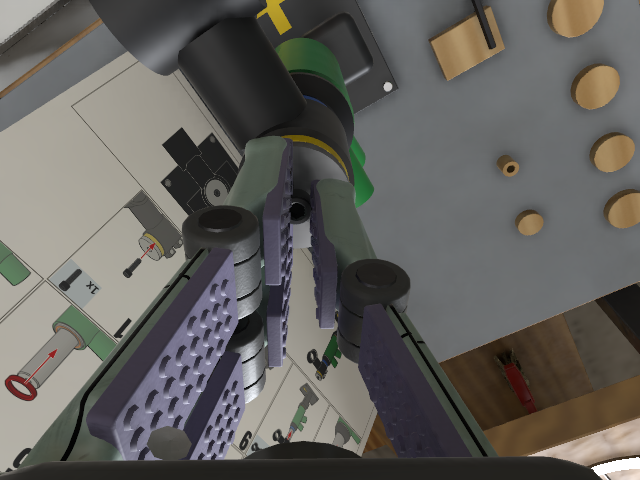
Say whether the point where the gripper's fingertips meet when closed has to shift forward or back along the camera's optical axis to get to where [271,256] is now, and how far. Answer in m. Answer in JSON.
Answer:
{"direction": "back", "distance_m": 0.033}

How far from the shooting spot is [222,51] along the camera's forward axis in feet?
0.464

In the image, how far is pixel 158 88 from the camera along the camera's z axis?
346 millimetres

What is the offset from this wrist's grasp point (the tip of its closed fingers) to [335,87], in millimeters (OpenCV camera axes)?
(12, -64, 68)

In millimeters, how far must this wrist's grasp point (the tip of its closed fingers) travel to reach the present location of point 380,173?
299

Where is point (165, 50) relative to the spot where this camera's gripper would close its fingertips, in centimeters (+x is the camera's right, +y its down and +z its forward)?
(-4.2, -5.5, 0.9)

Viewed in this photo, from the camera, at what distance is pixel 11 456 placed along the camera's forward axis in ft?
0.816

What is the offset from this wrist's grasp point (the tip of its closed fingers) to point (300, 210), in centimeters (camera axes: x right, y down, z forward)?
(-0.1, -0.7, 1.4)

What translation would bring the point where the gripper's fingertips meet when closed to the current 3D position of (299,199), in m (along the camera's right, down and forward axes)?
(-0.001, -0.010, 0.008)

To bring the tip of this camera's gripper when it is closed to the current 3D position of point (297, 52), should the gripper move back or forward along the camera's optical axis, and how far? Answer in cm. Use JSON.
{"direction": "forward", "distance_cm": 10.3}

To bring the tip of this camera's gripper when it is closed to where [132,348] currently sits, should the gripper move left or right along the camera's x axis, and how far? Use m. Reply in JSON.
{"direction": "left", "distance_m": 0.020}

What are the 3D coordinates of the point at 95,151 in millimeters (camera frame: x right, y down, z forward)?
(-147, -58, 304)

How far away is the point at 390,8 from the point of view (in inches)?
13.75

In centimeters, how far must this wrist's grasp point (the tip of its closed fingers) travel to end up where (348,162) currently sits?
3.5

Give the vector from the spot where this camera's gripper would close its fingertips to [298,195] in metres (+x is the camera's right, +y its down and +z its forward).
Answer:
(-0.001, -0.011, 0.009)

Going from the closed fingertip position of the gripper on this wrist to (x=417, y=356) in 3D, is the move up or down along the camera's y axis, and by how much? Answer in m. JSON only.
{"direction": "down", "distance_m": 0.023}

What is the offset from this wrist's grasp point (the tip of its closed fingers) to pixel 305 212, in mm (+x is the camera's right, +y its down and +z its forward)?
(1, -6, 11)
